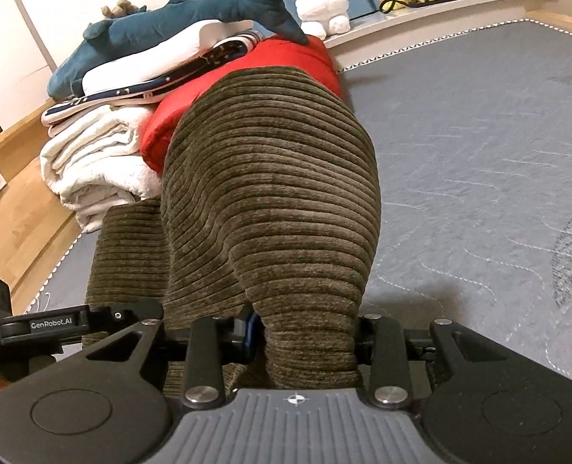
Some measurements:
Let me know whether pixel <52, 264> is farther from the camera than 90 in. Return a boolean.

False

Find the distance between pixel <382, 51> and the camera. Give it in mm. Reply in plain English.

Relative to the camera, pixel <382, 51> sits at a depth of 1097 mm.

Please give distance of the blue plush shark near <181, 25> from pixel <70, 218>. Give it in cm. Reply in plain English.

A string stretched from the blue plush shark near <181, 25> to pixel <70, 218> would measure 90 cm.

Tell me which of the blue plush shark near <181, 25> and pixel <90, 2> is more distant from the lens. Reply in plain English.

For the blue plush shark near <181, 25> versus pixel <90, 2>, the deeper object is pixel <90, 2>.

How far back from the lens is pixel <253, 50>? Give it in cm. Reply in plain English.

The distance between the lens and pixel <253, 50> is 80 cm.

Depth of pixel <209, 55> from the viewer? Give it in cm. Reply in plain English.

Looking through the camera, pixel <209, 55> is about 80 cm away.

